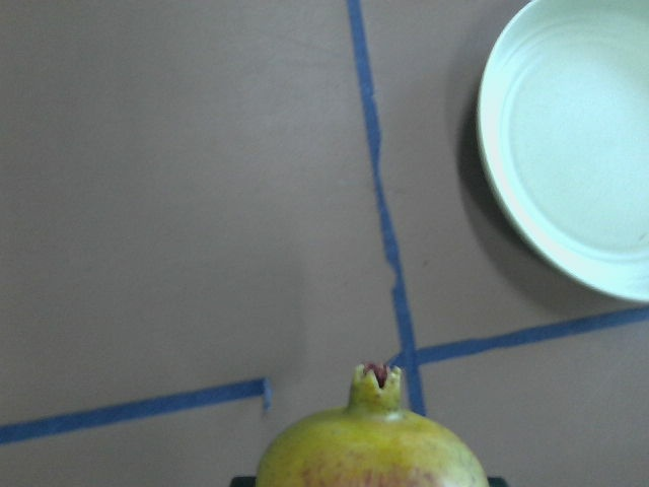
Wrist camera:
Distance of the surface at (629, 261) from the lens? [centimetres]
Around 32.0 centimetres.
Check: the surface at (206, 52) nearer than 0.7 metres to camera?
Yes.
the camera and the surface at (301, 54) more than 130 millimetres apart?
Yes.
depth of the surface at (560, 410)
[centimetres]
It's 30.7 centimetres away.
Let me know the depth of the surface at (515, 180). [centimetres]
About 31.7 centimetres from the camera.
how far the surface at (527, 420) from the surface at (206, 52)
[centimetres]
My estimate is 32.2 centimetres.
